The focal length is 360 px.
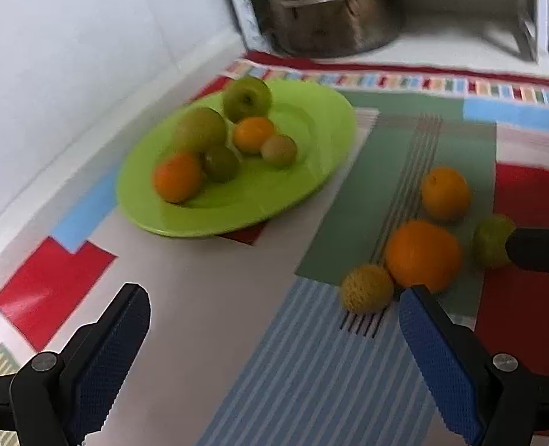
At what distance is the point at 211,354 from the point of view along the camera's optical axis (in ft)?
0.639

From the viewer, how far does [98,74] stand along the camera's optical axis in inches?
12.54

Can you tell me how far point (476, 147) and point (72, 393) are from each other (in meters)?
0.289

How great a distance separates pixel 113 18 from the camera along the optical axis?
1.020 feet

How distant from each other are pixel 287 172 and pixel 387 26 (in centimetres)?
28.2

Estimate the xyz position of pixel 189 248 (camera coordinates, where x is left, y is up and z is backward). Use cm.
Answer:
(6.1, -1.9, -25.8)

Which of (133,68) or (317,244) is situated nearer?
(317,244)

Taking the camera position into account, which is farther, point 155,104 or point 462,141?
point 155,104

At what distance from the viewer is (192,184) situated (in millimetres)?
274

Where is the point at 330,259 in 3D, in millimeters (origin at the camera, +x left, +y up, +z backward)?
(-34, -23, -220)

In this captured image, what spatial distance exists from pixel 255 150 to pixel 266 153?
0.022 m

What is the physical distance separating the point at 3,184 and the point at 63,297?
0.117 meters

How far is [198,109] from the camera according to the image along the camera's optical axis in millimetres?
302

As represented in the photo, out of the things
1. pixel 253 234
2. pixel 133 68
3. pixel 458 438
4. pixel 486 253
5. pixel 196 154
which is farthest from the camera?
pixel 133 68

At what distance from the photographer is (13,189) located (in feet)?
0.875

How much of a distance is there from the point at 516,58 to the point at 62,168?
51.7cm

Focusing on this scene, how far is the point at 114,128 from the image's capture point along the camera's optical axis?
1.121 feet

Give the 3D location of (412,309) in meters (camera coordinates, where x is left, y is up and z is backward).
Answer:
(-0.042, -0.027, -0.103)

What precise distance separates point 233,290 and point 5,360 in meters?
0.201

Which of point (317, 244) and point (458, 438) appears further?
point (317, 244)

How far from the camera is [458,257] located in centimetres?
16.7

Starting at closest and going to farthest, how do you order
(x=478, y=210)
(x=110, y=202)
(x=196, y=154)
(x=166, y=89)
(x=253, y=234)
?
1. (x=478, y=210)
2. (x=253, y=234)
3. (x=196, y=154)
4. (x=110, y=202)
5. (x=166, y=89)

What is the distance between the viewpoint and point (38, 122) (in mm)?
274
